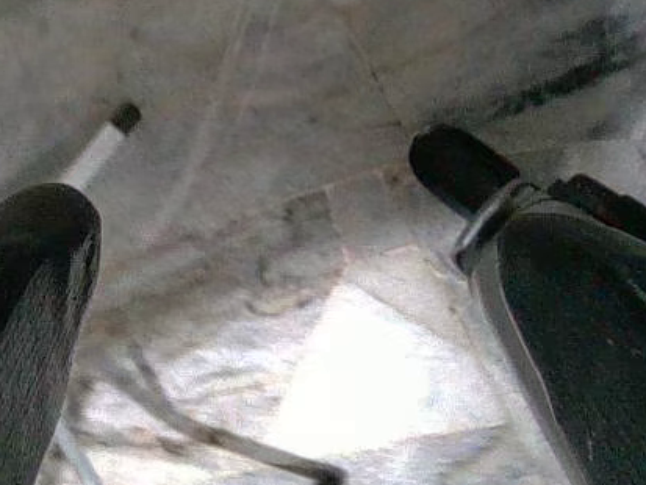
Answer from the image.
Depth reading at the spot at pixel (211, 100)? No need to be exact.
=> Close to 666 millimeters.
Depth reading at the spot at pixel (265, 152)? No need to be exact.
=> Close to 672 millimeters.
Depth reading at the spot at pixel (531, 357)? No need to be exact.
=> Close to 98 millimeters.
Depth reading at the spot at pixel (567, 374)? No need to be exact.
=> Close to 88 millimeters.
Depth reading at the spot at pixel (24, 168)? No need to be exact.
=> Close to 724 millimeters.
